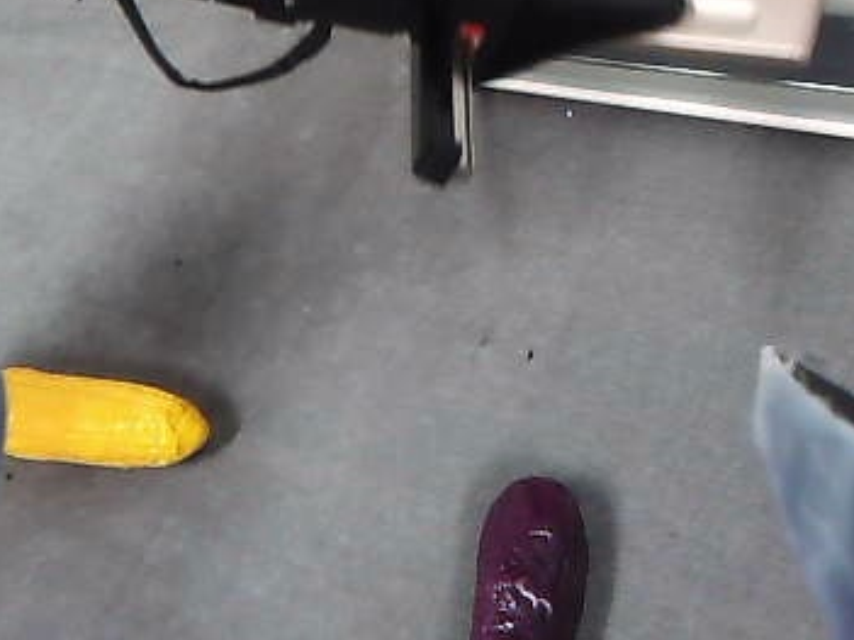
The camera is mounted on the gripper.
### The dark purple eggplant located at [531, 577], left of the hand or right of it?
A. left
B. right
B

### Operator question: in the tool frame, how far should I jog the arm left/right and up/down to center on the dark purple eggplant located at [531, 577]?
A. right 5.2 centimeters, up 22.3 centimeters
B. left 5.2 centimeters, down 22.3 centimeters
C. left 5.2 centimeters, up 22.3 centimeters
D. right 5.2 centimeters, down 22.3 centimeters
D

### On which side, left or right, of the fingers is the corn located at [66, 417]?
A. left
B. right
A

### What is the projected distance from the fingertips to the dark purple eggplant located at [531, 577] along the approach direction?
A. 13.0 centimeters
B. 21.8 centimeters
B

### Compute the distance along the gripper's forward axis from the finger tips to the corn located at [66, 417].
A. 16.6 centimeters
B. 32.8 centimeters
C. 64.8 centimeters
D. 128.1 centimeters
B

